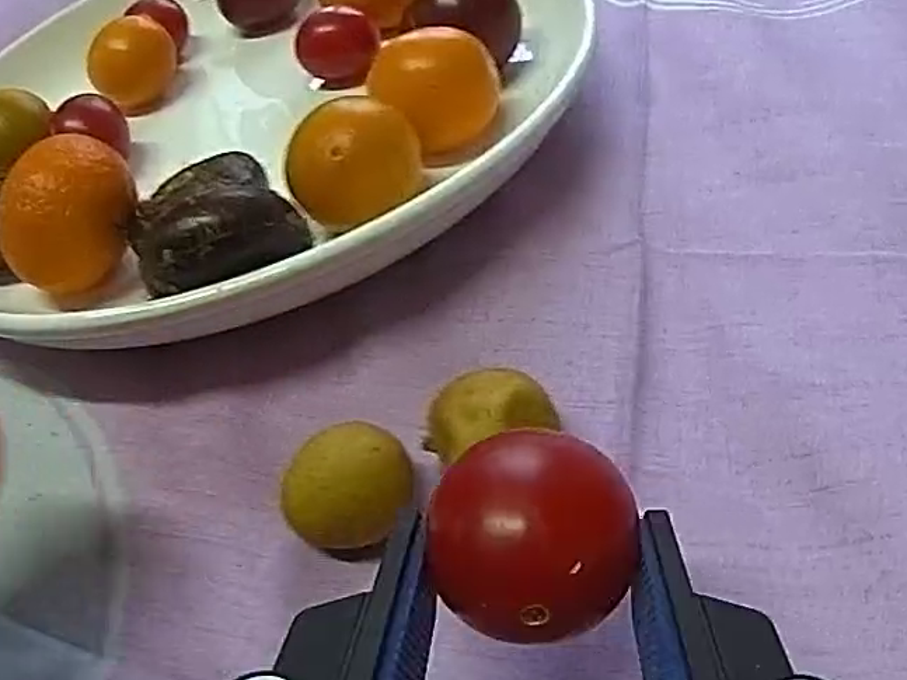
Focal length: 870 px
Input: Depth reading at the cherry tomato?
Output: About 10.6 centimeters.
Input: width of the cherry tomato?
Output: I'd say 2.8 centimeters.
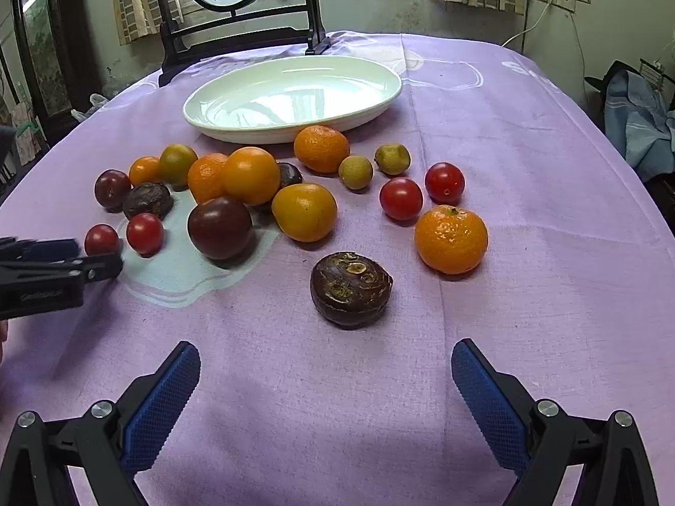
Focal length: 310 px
Input: Depth reading at the orange mandarin?
Output: About 15.7 centimeters.
Input: width of the dark wrinkled fruit?
Output: I'd say 4.1 centimeters.
